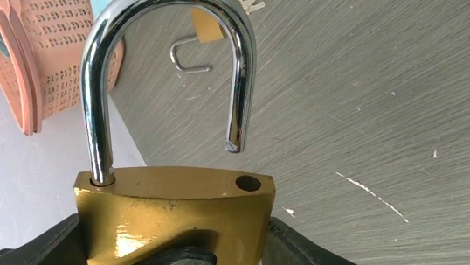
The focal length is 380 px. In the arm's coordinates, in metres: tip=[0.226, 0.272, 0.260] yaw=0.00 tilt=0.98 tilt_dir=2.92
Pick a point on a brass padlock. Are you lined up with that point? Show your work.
Brass padlock: pixel (150, 207)
Going straight down, the gripper lands at: (173, 225)
Error right in the image ≈ 0.009 m, ignoring height (the point only appears left of the landing spot because of the viewpoint)
Error up in the image ≈ 0.025 m
Image right, in the arm's axes = (cos(yaw), sin(yaw)) = (cos(0.00), sin(0.00)) = (1.000, 0.000)
Image up, in the arm's axes = (-sin(yaw), cos(yaw)) = (0.000, 1.000)
Move = error right × image right + error up × image up = 0.009 × (1.000, 0.000) + 0.025 × (0.000, 1.000) = (0.009, 0.025) m
Goal = tip + move = (0.226, 0.272) + (0.009, 0.025) = (0.235, 0.297) m
Distance to move = √(0.009² + 0.025²) = 0.027 m
Lined up (within 0.02 m)? 0.027 ≥ 0.02, so no
